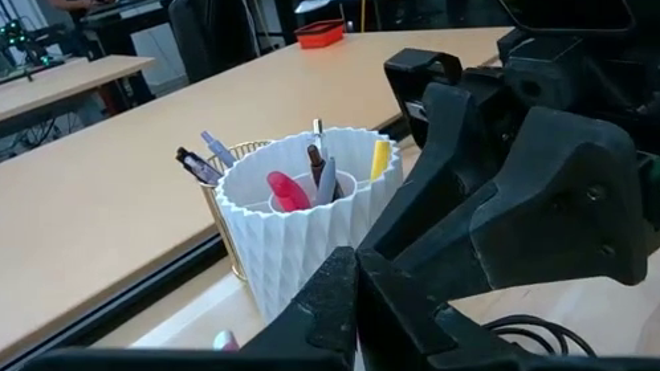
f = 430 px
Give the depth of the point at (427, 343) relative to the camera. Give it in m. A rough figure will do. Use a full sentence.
The point at (427, 343) has a depth from the camera of 0.06 m.

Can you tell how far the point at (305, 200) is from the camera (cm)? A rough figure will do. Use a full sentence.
The point at (305, 200) lies at roughly 25 cm from the camera.

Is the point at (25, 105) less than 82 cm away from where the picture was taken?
no

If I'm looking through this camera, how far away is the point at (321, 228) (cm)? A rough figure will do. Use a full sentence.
The camera is separated from the point at (321, 228) by 23 cm.

